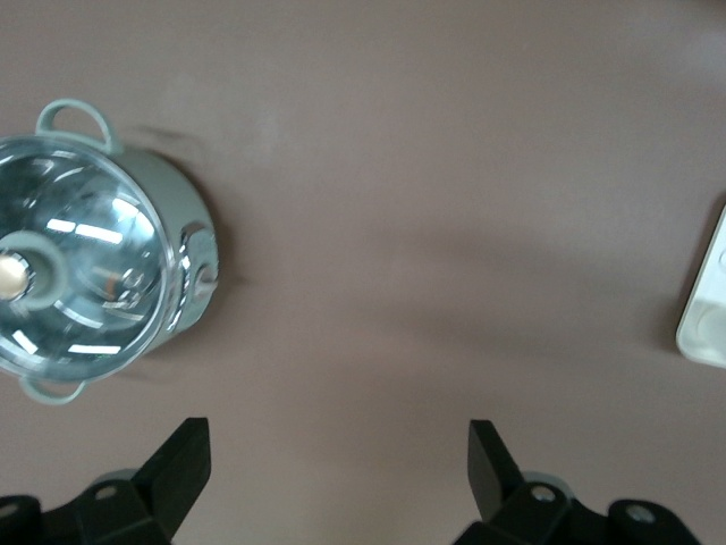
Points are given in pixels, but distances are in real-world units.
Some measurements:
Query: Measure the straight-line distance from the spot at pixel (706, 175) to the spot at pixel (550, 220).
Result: 19.2 centimetres
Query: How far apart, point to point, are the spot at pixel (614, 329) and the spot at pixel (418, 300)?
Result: 25.8 centimetres
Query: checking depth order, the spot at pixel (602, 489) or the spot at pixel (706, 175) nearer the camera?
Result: the spot at pixel (706, 175)
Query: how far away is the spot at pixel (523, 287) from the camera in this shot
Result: 55.6 centimetres
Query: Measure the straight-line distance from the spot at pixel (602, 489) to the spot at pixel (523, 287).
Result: 31.6 centimetres
